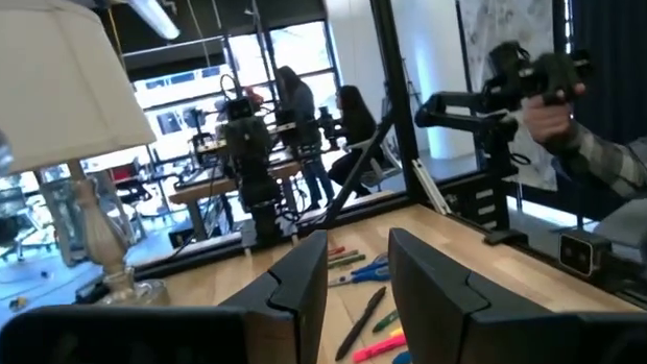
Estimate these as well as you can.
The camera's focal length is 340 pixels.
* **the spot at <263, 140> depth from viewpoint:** 0.58 m.
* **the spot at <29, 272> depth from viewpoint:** 3.45 m.
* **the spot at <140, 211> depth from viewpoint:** 3.58 m.
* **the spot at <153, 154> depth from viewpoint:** 3.88 m.
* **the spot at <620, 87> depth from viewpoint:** 1.54 m.
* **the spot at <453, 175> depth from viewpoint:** 0.85 m.
